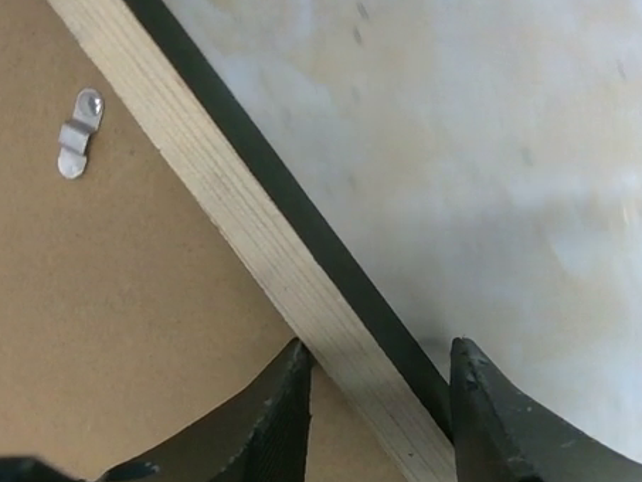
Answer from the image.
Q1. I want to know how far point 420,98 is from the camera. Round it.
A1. About 14 centimeters

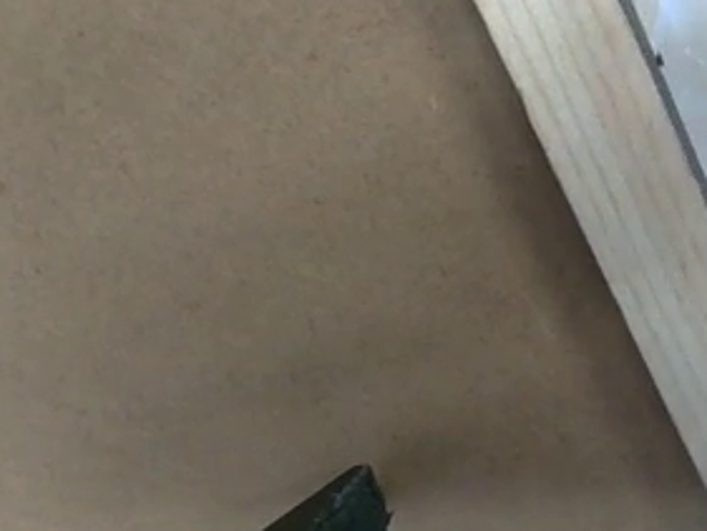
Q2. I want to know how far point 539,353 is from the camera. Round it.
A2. About 15 centimeters

